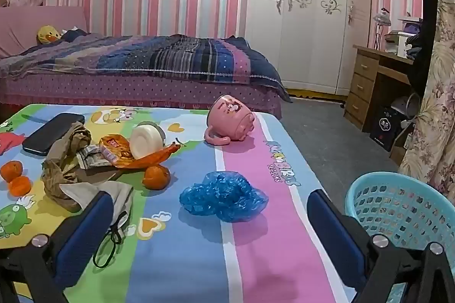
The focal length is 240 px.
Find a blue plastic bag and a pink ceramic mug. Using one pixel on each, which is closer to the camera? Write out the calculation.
Blue plastic bag: pixel (225, 194), depth ≈ 25.8 cm
Pink ceramic mug: pixel (230, 121), depth ≈ 43.3 cm
Depths: 25.8 < 43.3
Closer: blue plastic bag
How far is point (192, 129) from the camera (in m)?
0.488
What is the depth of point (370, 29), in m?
2.237
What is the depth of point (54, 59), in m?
1.202
